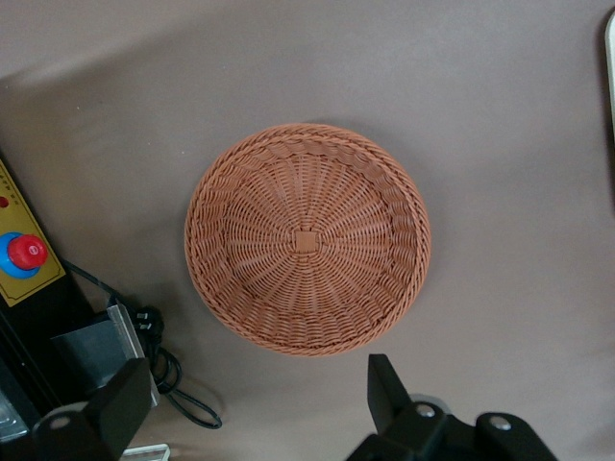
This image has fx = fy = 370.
(1) How far do I need to slide sideways to line up with the red button near (x=26, y=250)? In m, please. A rough figure will do.
Solution: left by 0.33 metres
(2) How far is the round reddish-brown basket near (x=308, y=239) from my fingertips? In m, please. A rough figure will do.
Solution: ~0.32 metres
(3) Need depth of the red button near (x=26, y=250) from the camera. In m, please. A rough figure will do.
Solution: ~0.44 metres
